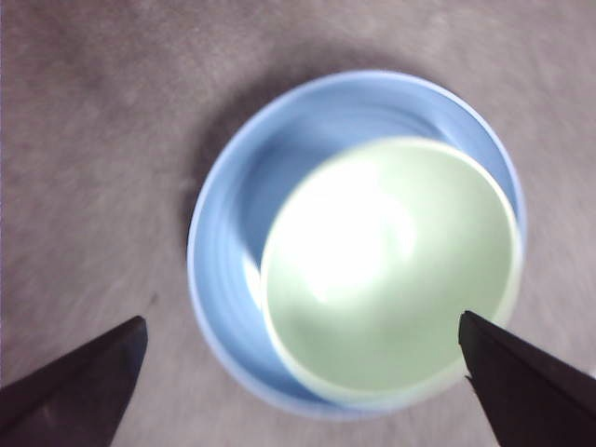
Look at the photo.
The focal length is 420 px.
<question>In this picture, how far from the camera is the pale green bowl near (x=396, y=237)?</question>
<answer>25.7 cm</answer>
<question>How far is the blue plate near (x=336, y=112) laterally from where the fingertips are?</question>
<answer>1.6 cm to the right</answer>
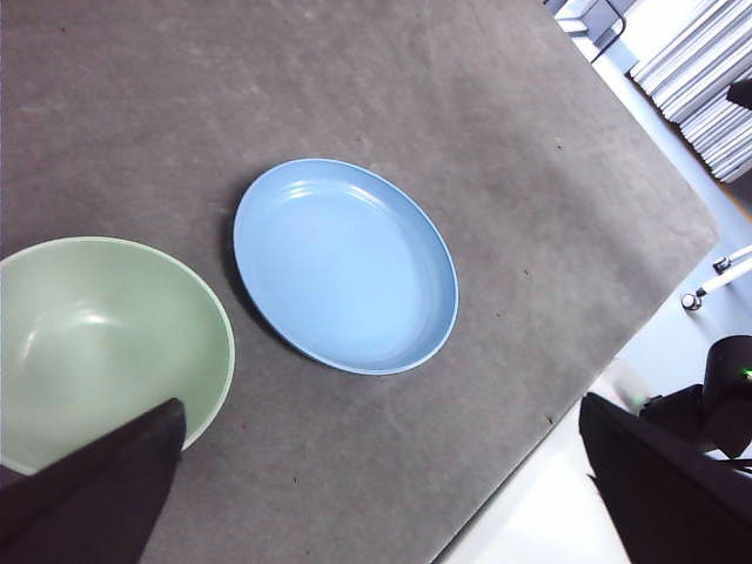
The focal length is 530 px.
<question>In this picture, how far from the camera is the blue plate near (x=346, y=264)?</question>
<answer>44.7 cm</answer>
<question>How far is the green bowl near (x=115, y=331) laterally from where the fingertips are?</question>
<answer>17.1 cm to the left</answer>
